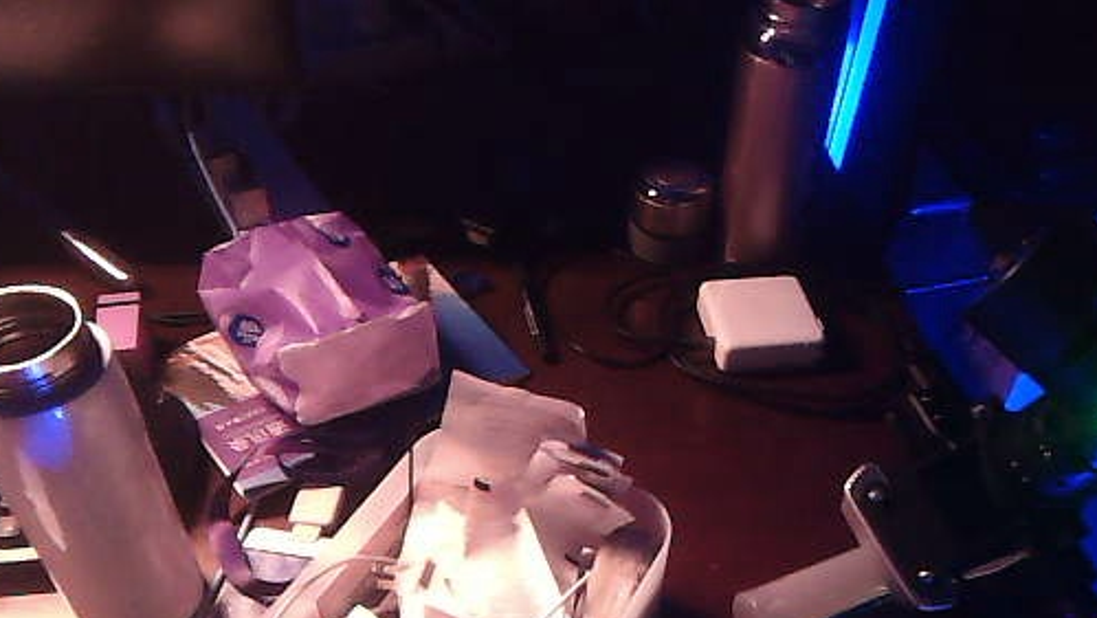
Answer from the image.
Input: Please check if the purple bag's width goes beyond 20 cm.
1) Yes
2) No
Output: 2
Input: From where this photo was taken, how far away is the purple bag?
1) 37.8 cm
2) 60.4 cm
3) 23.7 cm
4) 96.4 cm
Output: 2
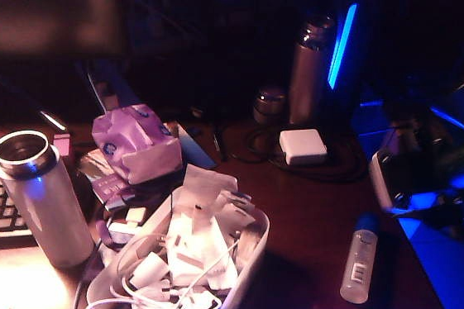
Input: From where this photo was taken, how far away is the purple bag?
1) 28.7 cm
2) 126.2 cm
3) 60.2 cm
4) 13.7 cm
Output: 3
